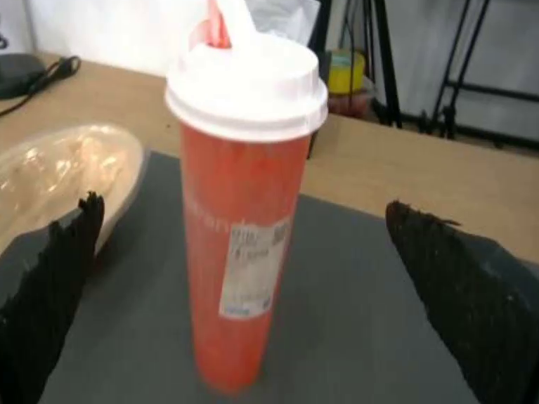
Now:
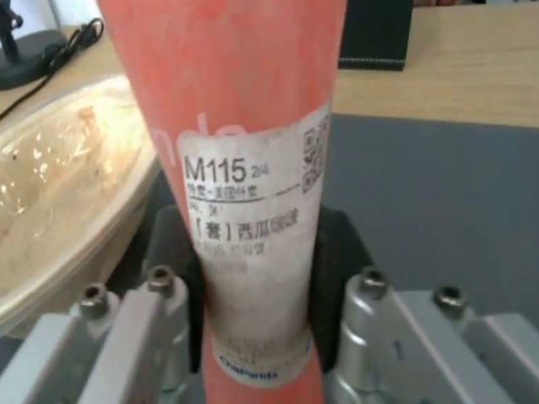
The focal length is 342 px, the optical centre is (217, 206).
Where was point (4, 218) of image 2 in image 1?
[7, 216]
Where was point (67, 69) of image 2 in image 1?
[45, 94]
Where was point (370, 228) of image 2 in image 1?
hidden
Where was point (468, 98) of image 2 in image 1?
[344, 188]
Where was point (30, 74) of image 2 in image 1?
[11, 92]
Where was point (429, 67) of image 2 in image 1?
[326, 161]
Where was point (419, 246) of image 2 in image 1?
[294, 279]
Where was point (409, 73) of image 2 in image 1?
[312, 162]
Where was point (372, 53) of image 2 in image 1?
hidden
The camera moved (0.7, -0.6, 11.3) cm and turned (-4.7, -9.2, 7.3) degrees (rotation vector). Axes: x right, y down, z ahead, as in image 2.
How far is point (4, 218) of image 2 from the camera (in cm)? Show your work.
In image 1: (7, 216)
Lens distortion: small
With the camera's turn undone = (7, 216) rotated by (4.7, 9.2, -7.3) degrees = (78, 209)
Parallax in x = 78 - 4 = 74 px
Pixels from centre = 78 - 217 = -139 px
Depth = (focal length * move right - pixels from centre * move ahead) / parallax = (342 * 0.7 - (-139) * 11.3) / 74 = (239.4 - (-1570.7)) / 74 = 1810.1 / 74 = 24.5 cm
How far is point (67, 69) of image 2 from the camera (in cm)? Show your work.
In image 1: (45, 94)
Lens distortion: small, but non-square pixels can throw off triangulation
Depth ~ 55.8 cm
